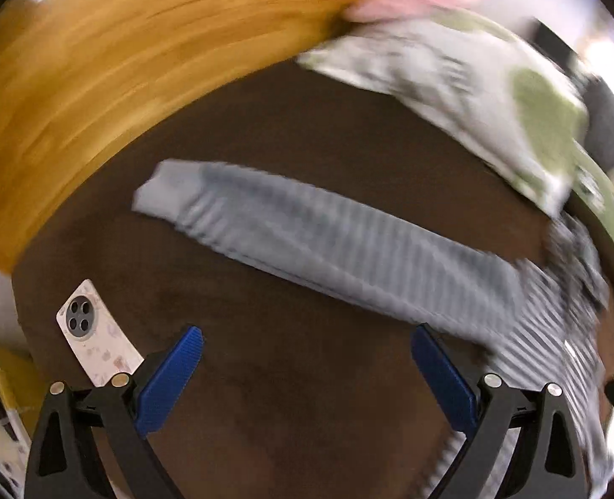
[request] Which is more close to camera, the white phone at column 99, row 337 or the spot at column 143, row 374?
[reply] the spot at column 143, row 374
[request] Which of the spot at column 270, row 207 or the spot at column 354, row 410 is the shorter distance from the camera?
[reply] the spot at column 354, row 410
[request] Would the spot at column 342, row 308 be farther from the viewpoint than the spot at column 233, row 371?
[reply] yes
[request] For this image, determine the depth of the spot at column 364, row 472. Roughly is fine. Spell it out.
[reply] one hundred eighty-seven millimetres
